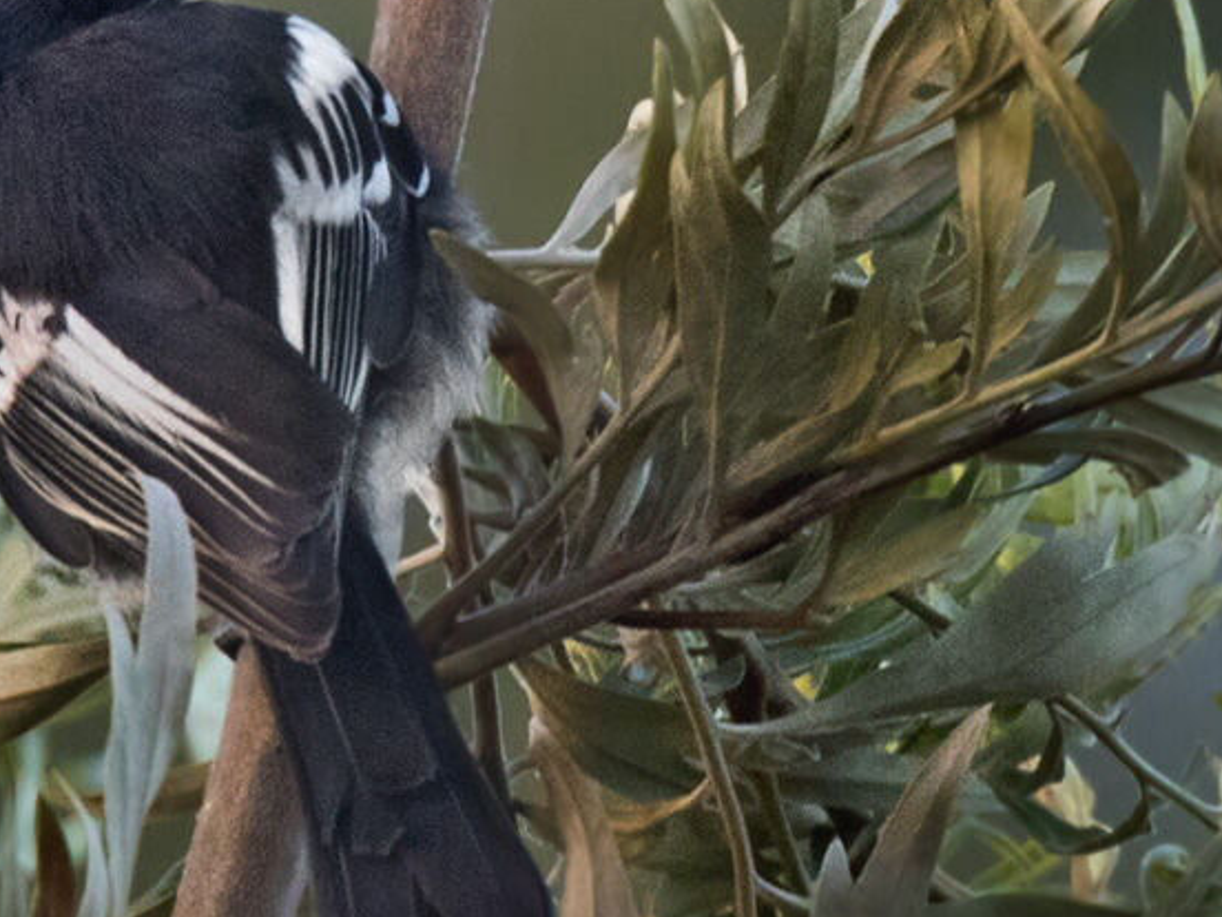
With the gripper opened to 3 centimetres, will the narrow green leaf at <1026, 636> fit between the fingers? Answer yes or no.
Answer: yes
